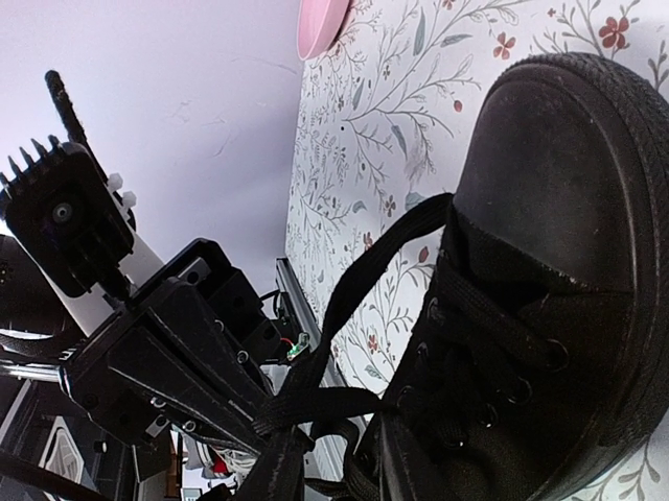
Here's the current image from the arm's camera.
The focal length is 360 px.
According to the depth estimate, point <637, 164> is 49 millimetres from the camera.
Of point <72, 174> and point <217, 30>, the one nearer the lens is point <72, 174>.
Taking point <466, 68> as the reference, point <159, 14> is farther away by 332 millimetres.
